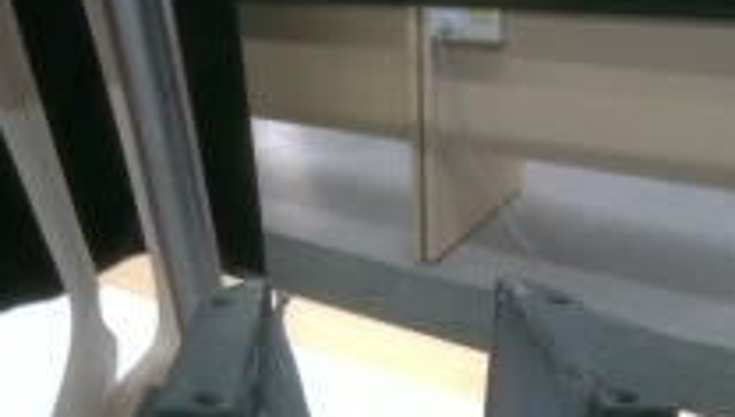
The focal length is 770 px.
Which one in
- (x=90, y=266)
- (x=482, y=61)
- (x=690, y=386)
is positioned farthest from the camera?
(x=482, y=61)

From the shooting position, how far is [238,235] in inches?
66.21

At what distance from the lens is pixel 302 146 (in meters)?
2.82

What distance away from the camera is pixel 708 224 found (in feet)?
6.89

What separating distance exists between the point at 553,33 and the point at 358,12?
44.0cm

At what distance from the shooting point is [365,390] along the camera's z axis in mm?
534

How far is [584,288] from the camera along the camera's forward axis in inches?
72.76

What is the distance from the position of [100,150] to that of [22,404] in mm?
998

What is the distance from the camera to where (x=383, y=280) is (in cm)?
193.7

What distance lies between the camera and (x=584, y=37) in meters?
1.60

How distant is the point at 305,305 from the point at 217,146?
992 millimetres

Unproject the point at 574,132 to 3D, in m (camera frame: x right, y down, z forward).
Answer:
(0.435, -0.157, 1.693)

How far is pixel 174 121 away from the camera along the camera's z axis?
0.24 metres

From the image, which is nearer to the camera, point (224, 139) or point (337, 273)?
point (224, 139)

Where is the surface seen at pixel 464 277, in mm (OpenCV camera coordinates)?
(238, 175, 1925)

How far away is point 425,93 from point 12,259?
0.98 m

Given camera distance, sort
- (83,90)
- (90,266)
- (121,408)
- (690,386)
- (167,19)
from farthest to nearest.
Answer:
(690,386) → (83,90) → (121,408) → (90,266) → (167,19)

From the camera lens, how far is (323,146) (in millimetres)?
2804

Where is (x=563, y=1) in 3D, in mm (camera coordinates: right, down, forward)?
(274, -289, 1145)

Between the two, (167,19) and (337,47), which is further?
(337,47)

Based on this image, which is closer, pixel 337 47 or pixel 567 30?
pixel 567 30

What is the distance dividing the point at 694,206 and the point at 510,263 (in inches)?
23.59

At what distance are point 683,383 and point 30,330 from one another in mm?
1291
